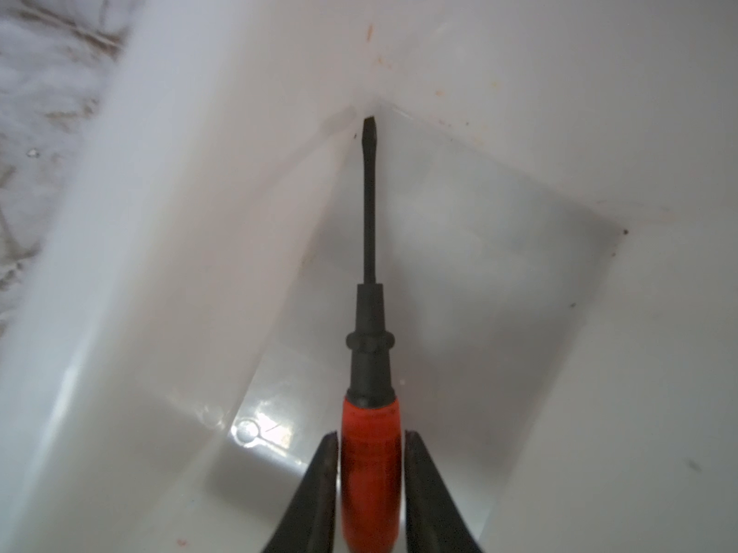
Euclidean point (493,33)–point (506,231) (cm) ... 6.3
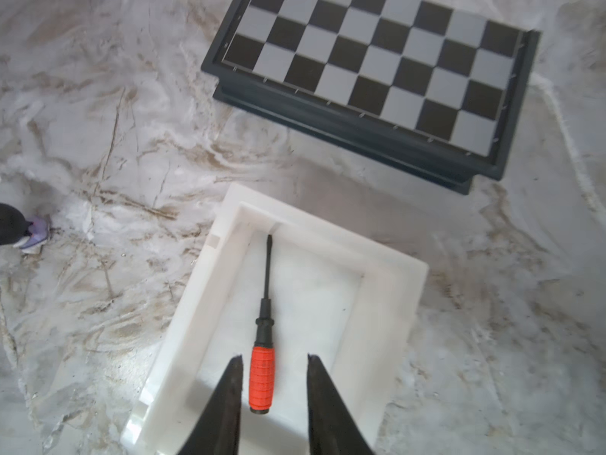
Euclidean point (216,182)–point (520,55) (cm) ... 26.5
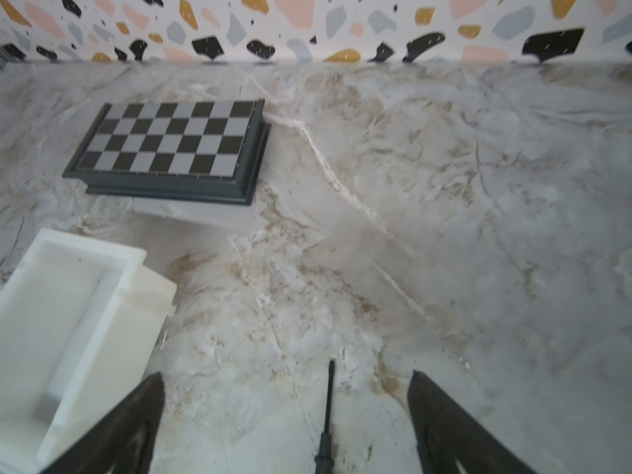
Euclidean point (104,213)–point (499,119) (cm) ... 49.7
